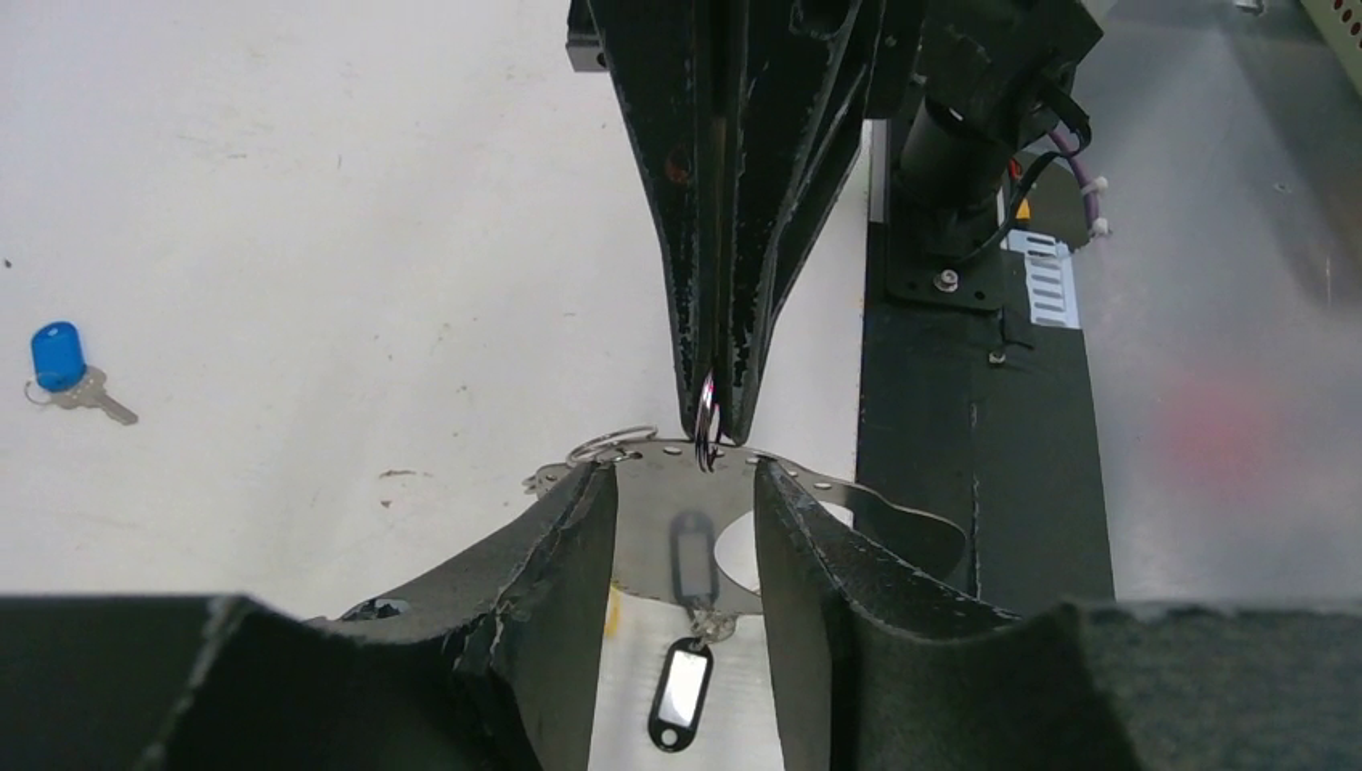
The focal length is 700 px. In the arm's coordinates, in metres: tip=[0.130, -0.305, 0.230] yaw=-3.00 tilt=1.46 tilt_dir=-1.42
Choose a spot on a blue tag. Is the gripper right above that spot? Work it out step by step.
Blue tag: pixel (58, 360)
Where the gripper would land: (708, 675)
Offset right in the image ~ -0.346 m
Offset up in the image ~ 0.147 m
Image right, in the arm's axes = (cos(yaw), sin(yaw)) = (cos(-3.00), sin(-3.00)) = (-0.990, -0.141)
Image up, in the arm's axes = (-sin(yaw), cos(yaw)) = (0.141, -0.990)
Move = offset right * image right + offset up * image up = -0.346 * (-0.990, -0.141) + 0.147 * (0.141, -0.990) = (0.363, -0.097) m
Goal = tip + move = (0.130, -0.305) + (0.363, -0.097) = (0.493, -0.402) m
Length of the move = sqrt(0.363**2 + (-0.097)**2) = 0.376 m
Lined up (within 0.02 m)? 0.376 >= 0.02, so no
